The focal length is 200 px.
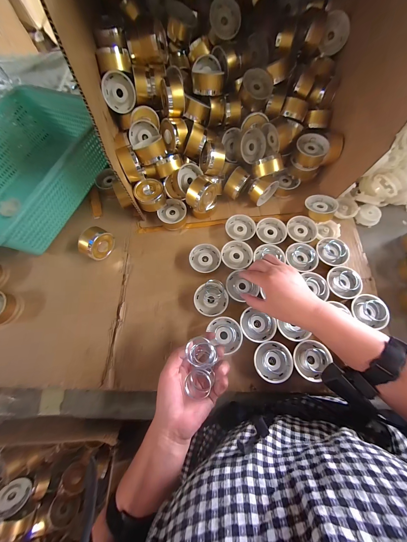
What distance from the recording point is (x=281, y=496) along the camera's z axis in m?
0.17

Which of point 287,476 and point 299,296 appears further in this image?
point 299,296

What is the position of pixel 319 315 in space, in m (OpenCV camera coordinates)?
(0.166, 0.064, 0.282)

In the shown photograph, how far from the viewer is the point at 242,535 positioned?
0.505 ft

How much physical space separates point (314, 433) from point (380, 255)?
1.308ft

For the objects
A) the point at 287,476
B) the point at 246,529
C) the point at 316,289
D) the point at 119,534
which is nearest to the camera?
the point at 246,529

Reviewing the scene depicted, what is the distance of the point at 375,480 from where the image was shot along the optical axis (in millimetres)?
163

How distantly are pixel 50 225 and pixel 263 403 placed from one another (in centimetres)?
55.7

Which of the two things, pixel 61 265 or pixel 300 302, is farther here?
pixel 61 265

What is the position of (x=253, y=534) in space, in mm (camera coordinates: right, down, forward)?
(39, 208, 154)

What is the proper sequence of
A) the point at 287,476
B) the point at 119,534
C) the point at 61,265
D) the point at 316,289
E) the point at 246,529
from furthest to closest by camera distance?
the point at 61,265 → the point at 316,289 → the point at 119,534 → the point at 287,476 → the point at 246,529

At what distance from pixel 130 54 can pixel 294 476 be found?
720 millimetres

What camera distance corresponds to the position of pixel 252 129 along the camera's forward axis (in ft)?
1.37

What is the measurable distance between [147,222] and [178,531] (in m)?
0.47

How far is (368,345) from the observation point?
0.853 ft

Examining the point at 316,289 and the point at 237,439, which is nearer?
the point at 237,439

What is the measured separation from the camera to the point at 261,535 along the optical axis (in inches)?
6.03

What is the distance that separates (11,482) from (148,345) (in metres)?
0.49

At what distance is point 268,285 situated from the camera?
0.31 m

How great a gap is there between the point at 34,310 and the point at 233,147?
569mm

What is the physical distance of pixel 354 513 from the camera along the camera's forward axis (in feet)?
0.47

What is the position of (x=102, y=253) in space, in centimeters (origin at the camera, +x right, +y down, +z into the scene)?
(-22.0, -3.7, 42.7)

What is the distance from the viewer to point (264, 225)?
1.484ft
